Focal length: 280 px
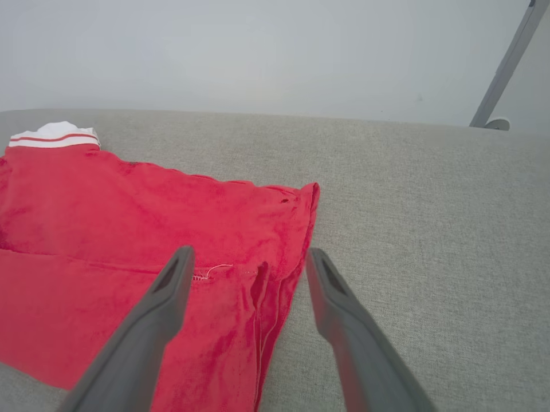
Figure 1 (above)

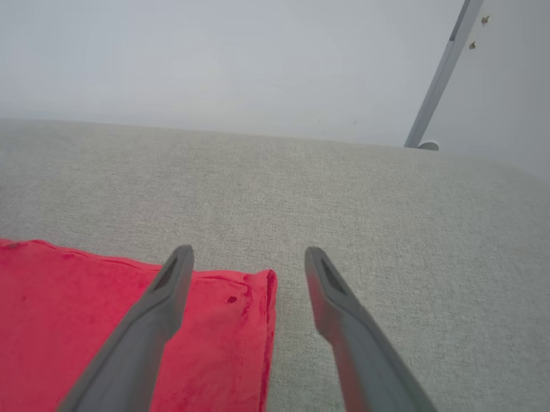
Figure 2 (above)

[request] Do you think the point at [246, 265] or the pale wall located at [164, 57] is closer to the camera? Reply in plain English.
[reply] It's the point at [246, 265].
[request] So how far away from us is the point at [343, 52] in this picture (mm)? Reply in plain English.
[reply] Roughly 458 millimetres from the viewpoint.
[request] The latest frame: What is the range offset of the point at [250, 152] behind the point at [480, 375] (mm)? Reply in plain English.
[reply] by 160 millimetres
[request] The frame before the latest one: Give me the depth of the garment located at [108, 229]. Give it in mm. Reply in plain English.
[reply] Its depth is about 255 millimetres.
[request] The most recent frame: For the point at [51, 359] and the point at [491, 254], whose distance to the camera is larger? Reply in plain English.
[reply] The point at [491, 254] is further away.
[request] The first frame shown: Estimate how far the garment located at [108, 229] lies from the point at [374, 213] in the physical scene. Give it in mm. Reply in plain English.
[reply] approx 250 millimetres
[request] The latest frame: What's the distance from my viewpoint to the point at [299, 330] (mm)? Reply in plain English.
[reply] It's roughly 195 millimetres from the lens.
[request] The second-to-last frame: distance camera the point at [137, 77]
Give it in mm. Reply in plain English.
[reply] Its depth is about 557 millimetres.
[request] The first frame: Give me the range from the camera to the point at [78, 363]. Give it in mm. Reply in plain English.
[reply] Estimated at 184 millimetres.
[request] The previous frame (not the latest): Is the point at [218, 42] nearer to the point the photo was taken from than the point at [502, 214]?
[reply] No
